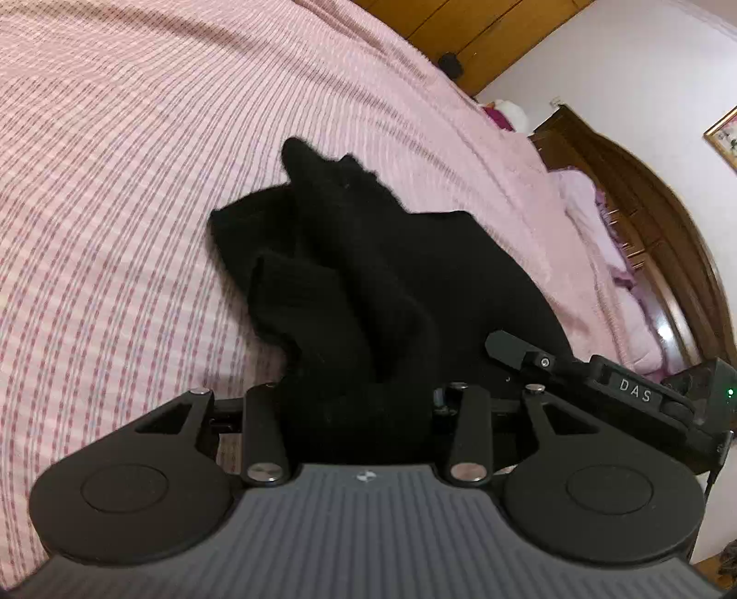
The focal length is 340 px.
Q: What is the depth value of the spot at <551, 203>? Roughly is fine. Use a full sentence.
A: The distance from the camera to the spot at <551, 203> comes out to 1141 millimeters.
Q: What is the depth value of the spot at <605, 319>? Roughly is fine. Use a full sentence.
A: The distance from the camera to the spot at <605, 319> comes out to 916 millimeters.
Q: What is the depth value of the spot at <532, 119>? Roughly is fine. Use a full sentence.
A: The distance from the camera to the spot at <532, 119> comes out to 2022 millimeters.
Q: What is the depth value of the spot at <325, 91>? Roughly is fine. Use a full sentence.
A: The distance from the camera to the spot at <325, 91> comes out to 389 millimeters.
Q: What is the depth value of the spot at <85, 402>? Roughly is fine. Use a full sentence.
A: The distance from the camera to the spot at <85, 402> comes out to 98 millimeters.
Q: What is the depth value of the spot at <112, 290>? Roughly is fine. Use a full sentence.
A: The distance from the camera to the spot at <112, 290> comes out to 126 millimeters.
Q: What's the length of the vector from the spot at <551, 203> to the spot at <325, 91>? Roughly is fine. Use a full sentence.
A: The distance from the spot at <551, 203> to the spot at <325, 91> is 1063 millimeters.
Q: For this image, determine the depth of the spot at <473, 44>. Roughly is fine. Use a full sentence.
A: The camera sees the spot at <473, 44> at a depth of 2197 millimeters.
